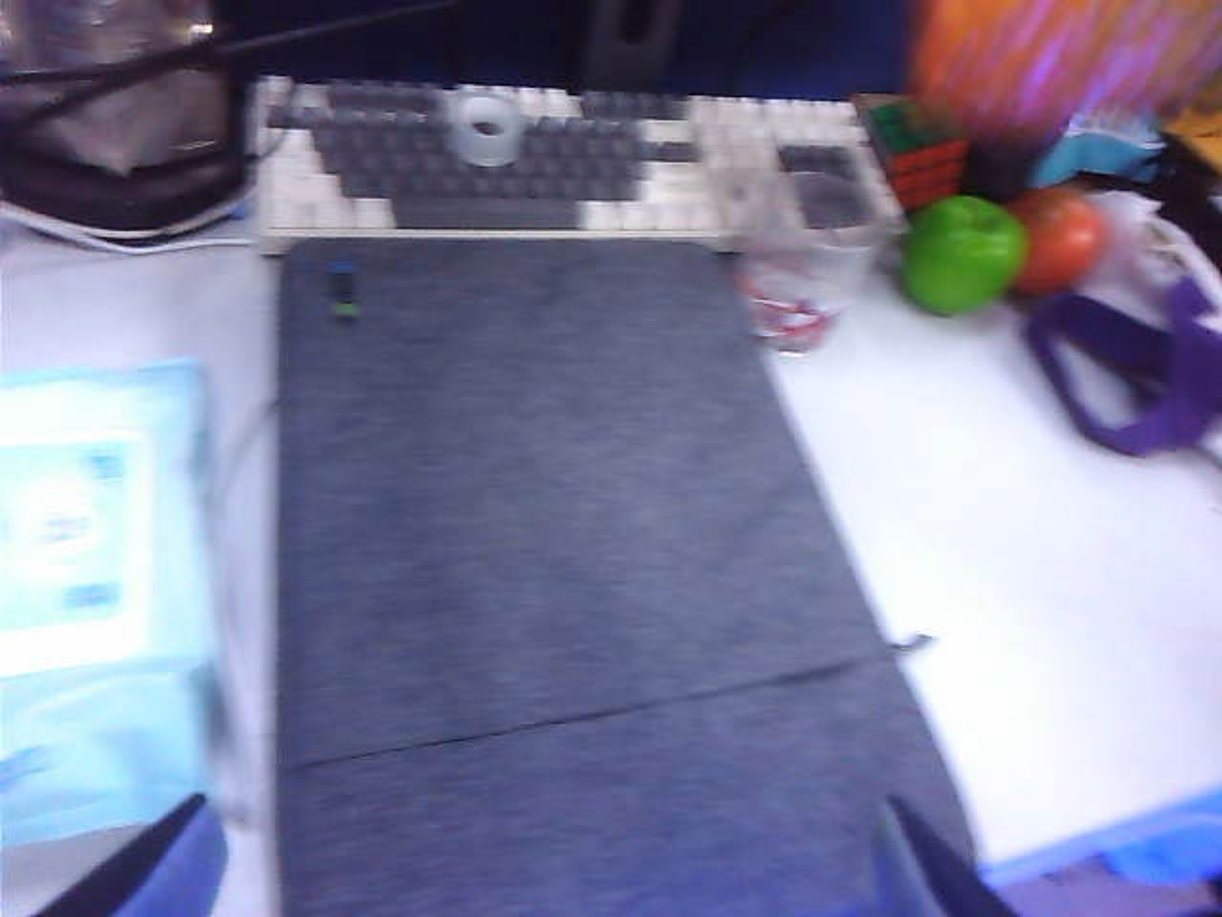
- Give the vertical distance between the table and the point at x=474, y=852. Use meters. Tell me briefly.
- Measured up from the table, the point at x=474, y=852 is at 0.028 m.
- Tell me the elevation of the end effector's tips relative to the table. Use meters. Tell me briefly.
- The tool tip's height over the table is 0.274 m.
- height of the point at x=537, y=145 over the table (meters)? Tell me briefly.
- Measured up from the table, the point at x=537, y=145 is at 0.047 m.
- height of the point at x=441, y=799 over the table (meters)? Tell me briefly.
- The point at x=441, y=799 is 0.027 m above the table.
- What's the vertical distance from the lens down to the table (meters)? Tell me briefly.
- The lens's height over the table is 0.372 m.
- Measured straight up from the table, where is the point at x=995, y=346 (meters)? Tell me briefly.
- The point at x=995, y=346 is 0.000 m above the table.
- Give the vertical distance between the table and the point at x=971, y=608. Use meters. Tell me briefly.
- Relative to the table, the height of the point at x=971, y=608 is 0.000 m.
